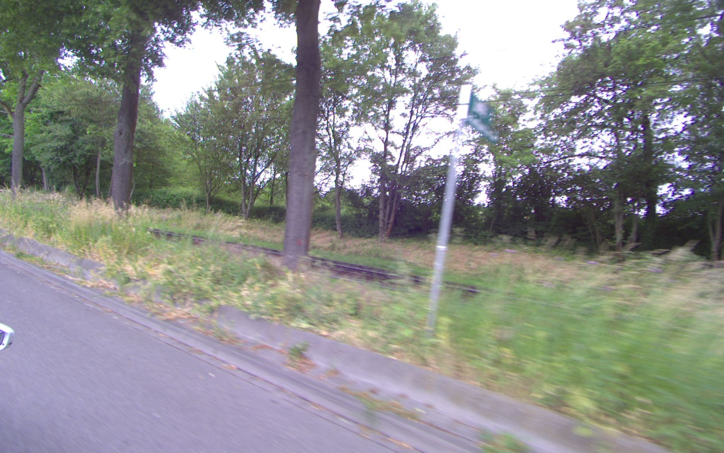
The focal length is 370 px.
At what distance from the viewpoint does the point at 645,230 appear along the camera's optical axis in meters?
17.7

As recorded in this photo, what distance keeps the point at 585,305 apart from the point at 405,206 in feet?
66.7

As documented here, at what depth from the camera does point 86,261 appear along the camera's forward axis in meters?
7.02

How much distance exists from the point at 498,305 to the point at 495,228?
1843cm

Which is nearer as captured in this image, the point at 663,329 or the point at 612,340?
the point at 663,329

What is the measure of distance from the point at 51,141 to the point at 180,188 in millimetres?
12185

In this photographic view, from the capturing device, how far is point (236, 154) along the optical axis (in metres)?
26.9

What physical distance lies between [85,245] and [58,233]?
1410 millimetres

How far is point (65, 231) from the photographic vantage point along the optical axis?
25.6 ft

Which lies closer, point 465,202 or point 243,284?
point 243,284

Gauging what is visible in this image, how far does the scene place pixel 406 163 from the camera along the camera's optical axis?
22875 millimetres

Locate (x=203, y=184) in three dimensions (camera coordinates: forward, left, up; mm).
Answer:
(31466, 13540, 4270)

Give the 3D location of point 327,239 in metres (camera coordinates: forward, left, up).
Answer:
(22.29, 2.14, -0.14)

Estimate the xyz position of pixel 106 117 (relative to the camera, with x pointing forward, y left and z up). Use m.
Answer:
(33.32, 23.04, 10.24)

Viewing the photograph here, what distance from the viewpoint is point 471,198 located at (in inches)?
825

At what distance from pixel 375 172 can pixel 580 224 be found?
40.8 feet

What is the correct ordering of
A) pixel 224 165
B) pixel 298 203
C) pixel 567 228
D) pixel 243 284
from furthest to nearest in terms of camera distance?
1. pixel 224 165
2. pixel 567 228
3. pixel 298 203
4. pixel 243 284

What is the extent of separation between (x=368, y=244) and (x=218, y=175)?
48.4 ft

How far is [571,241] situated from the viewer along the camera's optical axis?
19727mm

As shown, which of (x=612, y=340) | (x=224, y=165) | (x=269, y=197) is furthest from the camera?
(x=269, y=197)

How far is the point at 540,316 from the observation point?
3.32 m

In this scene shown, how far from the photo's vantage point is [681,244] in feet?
58.9

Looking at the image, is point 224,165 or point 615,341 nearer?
point 615,341
